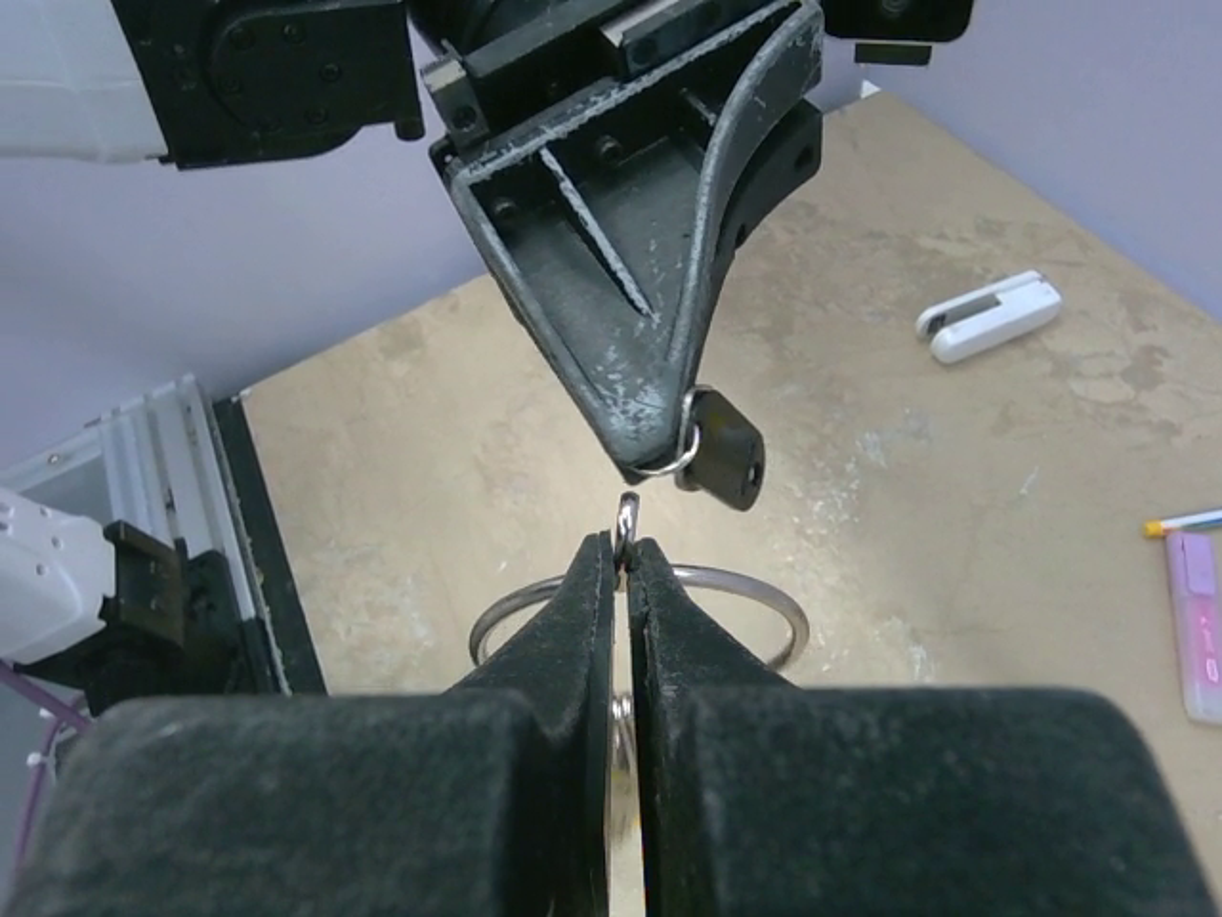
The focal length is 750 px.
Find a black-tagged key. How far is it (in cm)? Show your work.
Location: (724, 451)
Opposite edges: (718, 497), (733, 407)
Apparent size = √((733 - 718)² + (497 - 407)²) = 91 px
Physical size ≈ 2.2 cm
Depth = focal length · physical size / apparent size = 750 · 2.2 / 91 = 18.1 cm
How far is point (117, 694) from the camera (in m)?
0.41
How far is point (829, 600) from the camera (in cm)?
49.0
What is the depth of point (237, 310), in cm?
65.3
